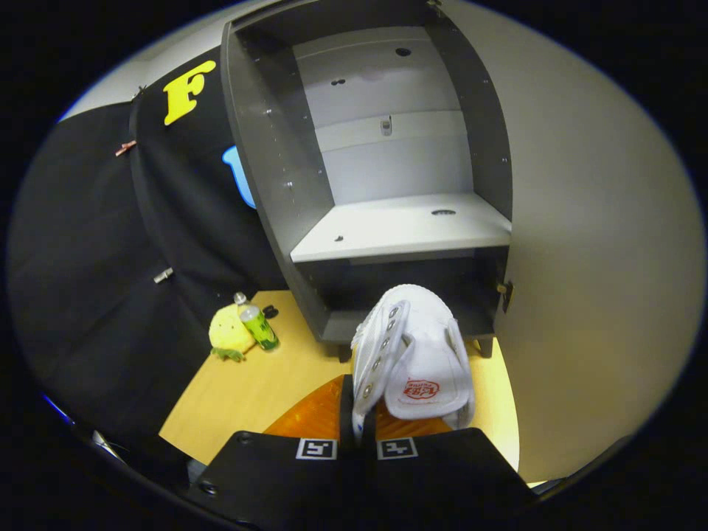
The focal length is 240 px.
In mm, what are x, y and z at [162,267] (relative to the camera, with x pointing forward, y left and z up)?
(767, 788, 2)

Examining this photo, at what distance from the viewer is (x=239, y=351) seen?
0.57 metres

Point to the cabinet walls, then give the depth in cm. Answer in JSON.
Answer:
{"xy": [265, 162], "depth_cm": 31.5}

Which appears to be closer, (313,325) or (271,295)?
(313,325)

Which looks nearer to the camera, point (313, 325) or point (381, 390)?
point (381, 390)

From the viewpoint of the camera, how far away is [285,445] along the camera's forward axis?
5.9 cm

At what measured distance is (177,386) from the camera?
698 millimetres

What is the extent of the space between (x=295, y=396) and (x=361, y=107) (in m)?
0.75

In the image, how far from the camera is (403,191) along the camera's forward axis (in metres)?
0.54

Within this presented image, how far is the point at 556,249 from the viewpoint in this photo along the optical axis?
171mm

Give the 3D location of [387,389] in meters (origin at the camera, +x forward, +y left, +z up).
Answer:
(0.098, -0.015, -0.066)

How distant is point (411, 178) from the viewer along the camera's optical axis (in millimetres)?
512

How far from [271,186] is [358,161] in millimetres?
264

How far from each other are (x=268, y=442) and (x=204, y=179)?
2.932 feet

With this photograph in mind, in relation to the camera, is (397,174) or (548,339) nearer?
(548,339)

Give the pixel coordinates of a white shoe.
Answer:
[417,346]

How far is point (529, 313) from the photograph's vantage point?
23.4 centimetres

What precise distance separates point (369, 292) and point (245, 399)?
17.07 inches

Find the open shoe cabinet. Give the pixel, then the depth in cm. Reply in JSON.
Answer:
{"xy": [391, 228], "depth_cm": 38.5}

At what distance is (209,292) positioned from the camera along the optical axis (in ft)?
2.93
